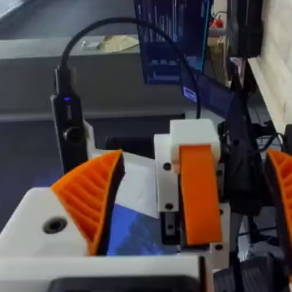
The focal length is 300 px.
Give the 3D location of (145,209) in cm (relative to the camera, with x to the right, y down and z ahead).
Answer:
(0.0, 6.4, 30.2)

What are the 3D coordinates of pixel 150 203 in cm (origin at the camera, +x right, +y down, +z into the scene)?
(0.5, 5.7, 29.6)

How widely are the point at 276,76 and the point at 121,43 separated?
9.543 feet

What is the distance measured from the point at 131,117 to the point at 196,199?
3.17 m

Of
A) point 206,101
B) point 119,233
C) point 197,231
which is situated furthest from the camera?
point 119,233

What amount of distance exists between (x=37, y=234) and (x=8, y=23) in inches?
173.93

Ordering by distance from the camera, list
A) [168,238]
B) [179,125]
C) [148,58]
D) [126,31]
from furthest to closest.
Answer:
1. [126,31]
2. [148,58]
3. [168,238]
4. [179,125]

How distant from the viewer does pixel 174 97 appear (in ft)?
10.41

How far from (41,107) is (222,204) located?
347.4 centimetres

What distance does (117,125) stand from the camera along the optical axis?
327.1 centimetres

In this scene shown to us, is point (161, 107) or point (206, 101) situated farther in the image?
point (161, 107)

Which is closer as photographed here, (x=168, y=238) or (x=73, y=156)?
(x=168, y=238)

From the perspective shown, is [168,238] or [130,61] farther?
[130,61]

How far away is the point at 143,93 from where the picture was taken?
3.21 metres

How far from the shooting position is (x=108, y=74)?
10.422 ft

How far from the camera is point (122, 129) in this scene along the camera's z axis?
10.569ft

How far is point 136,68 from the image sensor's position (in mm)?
3111

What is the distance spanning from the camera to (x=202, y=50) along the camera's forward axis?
1.56 metres

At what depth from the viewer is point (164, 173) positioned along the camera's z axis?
10.07 inches

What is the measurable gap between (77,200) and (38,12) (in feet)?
14.62

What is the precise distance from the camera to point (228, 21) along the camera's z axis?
27.08 inches

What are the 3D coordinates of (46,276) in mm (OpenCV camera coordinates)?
(-31, 41, 98)

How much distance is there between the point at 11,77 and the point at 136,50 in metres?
1.35
